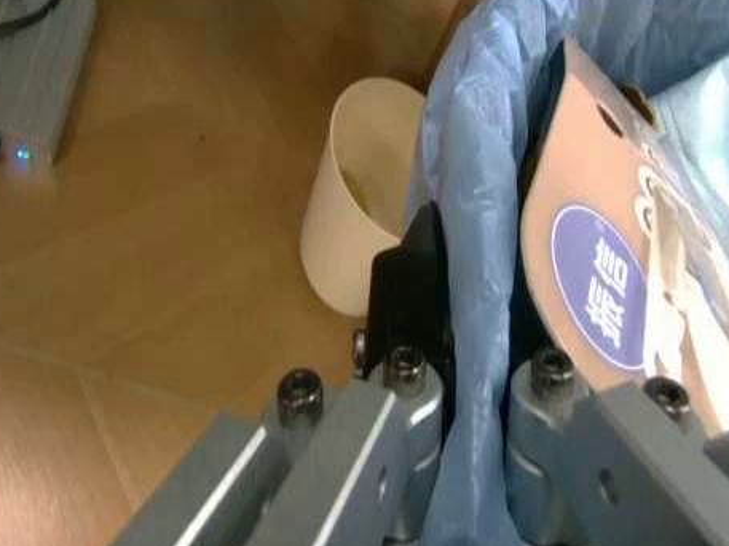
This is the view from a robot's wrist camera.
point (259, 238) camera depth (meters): 0.907
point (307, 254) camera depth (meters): 0.876
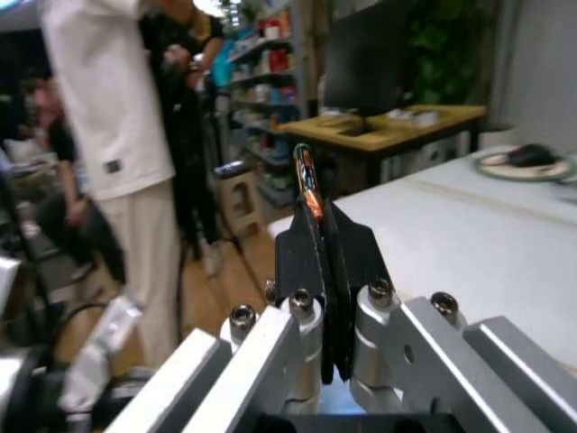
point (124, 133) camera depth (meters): 0.951
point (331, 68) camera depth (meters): 1.597
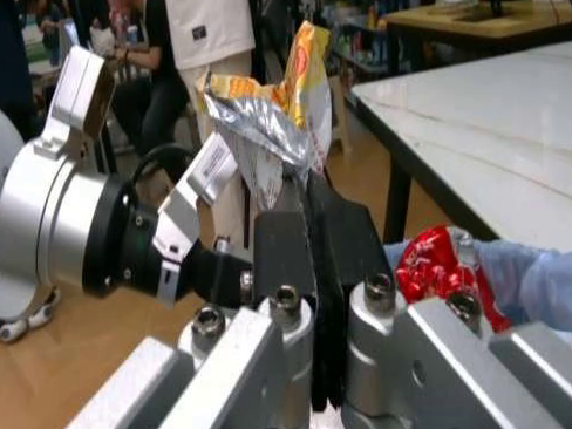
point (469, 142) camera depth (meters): 0.530
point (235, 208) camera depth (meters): 1.380
